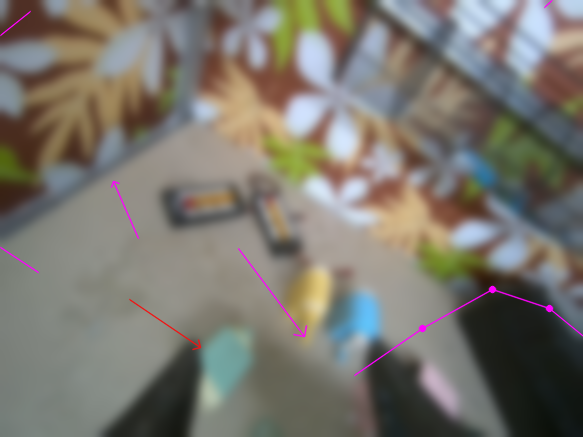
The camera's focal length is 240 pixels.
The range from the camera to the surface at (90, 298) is 312 mm.
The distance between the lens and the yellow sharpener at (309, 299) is 370 mm.
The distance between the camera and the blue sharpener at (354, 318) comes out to 390 mm.
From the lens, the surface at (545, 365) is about 467 mm away.
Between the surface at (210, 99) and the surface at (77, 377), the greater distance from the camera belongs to the surface at (210, 99).
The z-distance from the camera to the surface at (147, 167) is 462 mm.
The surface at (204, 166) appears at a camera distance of 531 mm.
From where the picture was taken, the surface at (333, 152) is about 604 mm away.
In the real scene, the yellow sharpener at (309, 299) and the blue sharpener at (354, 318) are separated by 83 mm, point to point.
